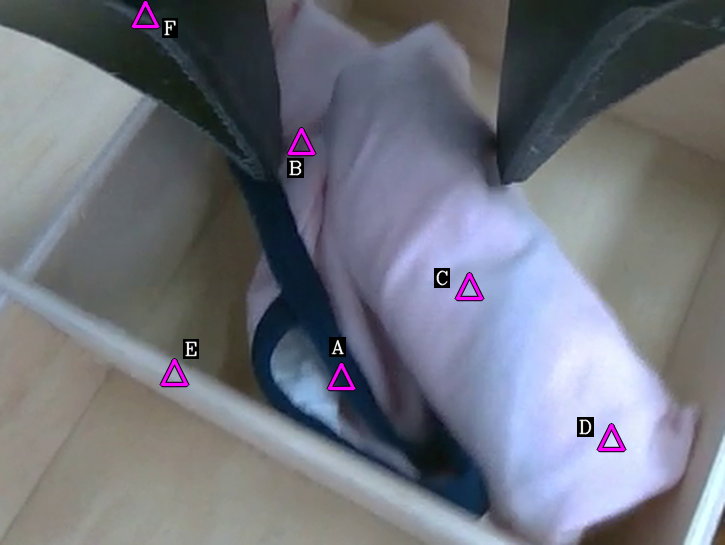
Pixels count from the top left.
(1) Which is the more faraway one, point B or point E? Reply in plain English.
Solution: Point B, I'd say.
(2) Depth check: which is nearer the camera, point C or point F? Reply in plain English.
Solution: I'd say point F.
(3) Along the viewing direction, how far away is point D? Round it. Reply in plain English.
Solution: 12 centimeters from the camera.
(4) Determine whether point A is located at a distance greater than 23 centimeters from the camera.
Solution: No
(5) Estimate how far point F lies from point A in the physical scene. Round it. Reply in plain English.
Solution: The distance is about 8 centimeters.
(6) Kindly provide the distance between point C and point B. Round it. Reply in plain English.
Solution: Estimated: 4 centimeters.
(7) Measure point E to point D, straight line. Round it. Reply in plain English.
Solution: Just about 7 centimeters.
